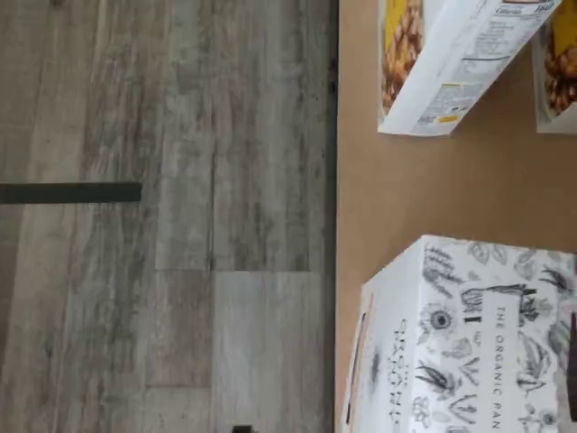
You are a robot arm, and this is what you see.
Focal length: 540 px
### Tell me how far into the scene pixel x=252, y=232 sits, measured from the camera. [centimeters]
48.7 cm

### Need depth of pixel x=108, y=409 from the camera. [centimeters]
44.7 cm

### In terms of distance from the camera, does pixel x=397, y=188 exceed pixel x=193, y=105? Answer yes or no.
No

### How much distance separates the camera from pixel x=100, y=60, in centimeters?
51.9 cm

